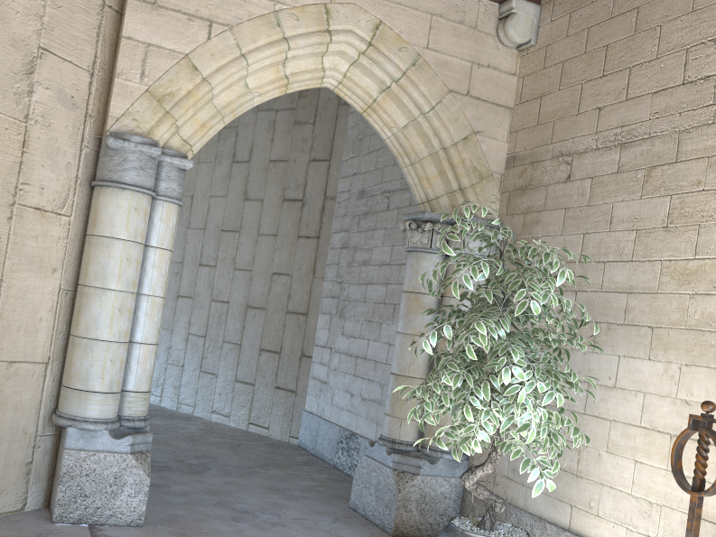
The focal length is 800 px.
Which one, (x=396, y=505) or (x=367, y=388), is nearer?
(x=396, y=505)

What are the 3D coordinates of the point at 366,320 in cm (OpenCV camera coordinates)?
(6, 38, 584)

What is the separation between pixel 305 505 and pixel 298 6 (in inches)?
107

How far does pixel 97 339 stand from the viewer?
3.58 metres

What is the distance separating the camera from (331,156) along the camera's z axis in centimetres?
691

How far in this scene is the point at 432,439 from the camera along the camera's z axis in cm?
307

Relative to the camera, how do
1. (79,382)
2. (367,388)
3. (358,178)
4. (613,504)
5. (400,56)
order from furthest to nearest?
1. (358,178)
2. (367,388)
3. (400,56)
4. (79,382)
5. (613,504)

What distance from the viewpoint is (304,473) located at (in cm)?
548

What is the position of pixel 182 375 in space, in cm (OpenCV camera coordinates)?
(-169, 104, 767)

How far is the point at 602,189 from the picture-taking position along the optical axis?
12.1 ft

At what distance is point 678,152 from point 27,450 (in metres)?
3.10

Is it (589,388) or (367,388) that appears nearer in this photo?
(589,388)

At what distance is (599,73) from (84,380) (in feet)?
9.16

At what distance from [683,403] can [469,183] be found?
1.76 meters

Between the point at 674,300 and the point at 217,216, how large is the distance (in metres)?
5.24

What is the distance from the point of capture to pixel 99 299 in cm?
356

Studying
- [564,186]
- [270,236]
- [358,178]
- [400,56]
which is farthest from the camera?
[270,236]

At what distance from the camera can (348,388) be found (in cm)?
594

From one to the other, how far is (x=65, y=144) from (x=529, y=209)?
2311 mm

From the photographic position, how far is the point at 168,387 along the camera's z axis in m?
7.77

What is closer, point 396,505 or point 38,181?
point 38,181

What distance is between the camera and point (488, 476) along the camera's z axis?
13.6 ft

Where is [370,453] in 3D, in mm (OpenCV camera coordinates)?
(71, 1049, 4512)
